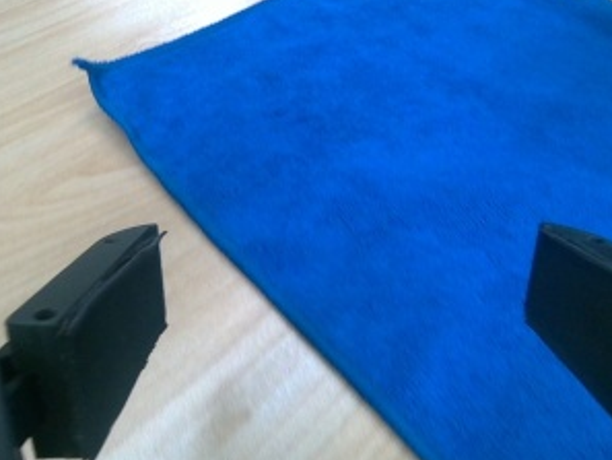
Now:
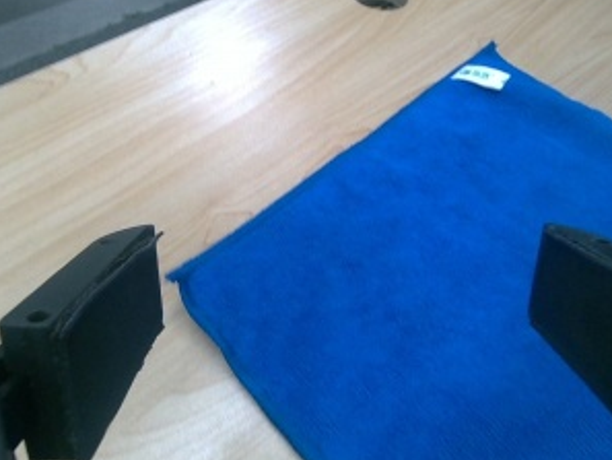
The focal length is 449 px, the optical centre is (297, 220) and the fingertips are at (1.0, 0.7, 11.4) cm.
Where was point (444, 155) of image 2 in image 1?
out of view
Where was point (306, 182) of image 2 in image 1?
[237, 15]
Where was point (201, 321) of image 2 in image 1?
[109, 110]
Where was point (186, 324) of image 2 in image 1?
[87, 105]
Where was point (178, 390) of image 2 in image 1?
[83, 173]
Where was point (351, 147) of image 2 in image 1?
out of view
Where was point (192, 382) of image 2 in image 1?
[98, 167]
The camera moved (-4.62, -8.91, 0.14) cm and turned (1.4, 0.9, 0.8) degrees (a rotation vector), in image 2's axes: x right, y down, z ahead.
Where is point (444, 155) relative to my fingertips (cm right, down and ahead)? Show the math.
Match in image 1: out of view, so can't triangulate
Depth by eye ≈ 27.4 cm
Right of the camera = (x - centre x) · depth / focal length = (444 - 297) · 27.4 / 449 = 9.0 cm
Down from the camera = (y - centre y) · depth / focal length = (155 - 220) · 27.4 / 449 = -4.0 cm
Offset = (right, down, depth) - fingertips = (9.0, -4.0, 27.4) - (1.0, 0.7, 11.4) = (8.0, -4.7, 16.0) cm
Is that point where the fingertips would close? no
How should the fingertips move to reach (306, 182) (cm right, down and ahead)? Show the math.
Match in image 1: (237, 15)
Lens distortion: small
Corrected for the turn = (237, 15) rotated by (-1.4, -0.9, -0.8) degrees = (228, 29)
Parallax in y = 29 - 182 = -153 px
Pixels from centre = 29 - 220 = -191 px
Depth = (focal length · move down - pixels from centre · move ahead) / parallax = (449 · (-8.91) - (-191) · 0.14) / (-153) = (-4000.59 - (-26.74)) / (-153) = -3973.85 / (-153) = 26.0 cm
Right of the camera = (x - centre x) · depth / focal length = (306 - 297) · 26.0 / 449 = 0.5 cm
Down from the camera = (y - centre y) · depth / focal length = (182 - 220) · 26.0 / 449 = -2.2 cm
Offset = (right, down, depth) - fingertips = (0.5, -2.2, 26.0) - (1.0, 0.7, 11.4) = (-0.5, -2.9, 14.6) cm
Is that point where the fingertips would close? no
